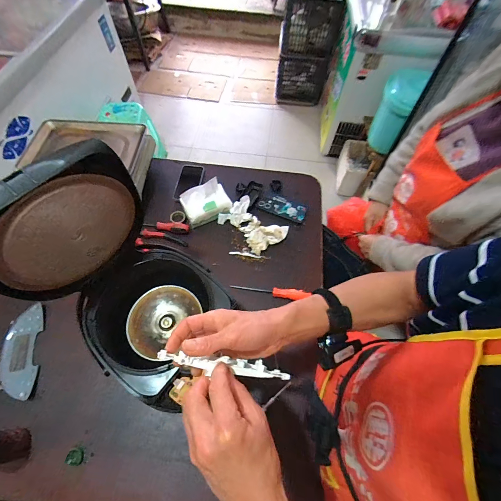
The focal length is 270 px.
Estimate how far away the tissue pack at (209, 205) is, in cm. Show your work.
Opposite edges: (184, 213), (226, 193)
True size across the line of sight ≈ 14.3 cm
Size in pixels = √((226 − 184)² + (213 − 193)²) = 47 px
Distance = focal length × true size / size in pixels = 270 × 14.3 / 47 = 82.1 cm
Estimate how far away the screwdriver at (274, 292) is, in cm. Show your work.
Opposite edges: (231, 287), (311, 293)
True size across the line of sight ≈ 22.1 cm
Size in pixels = √((311 − 231)² + (293 − 287)²) = 80 px
Distance = focal length × true size / size in pixels = 270 × 22.1 / 80 = 74.6 cm
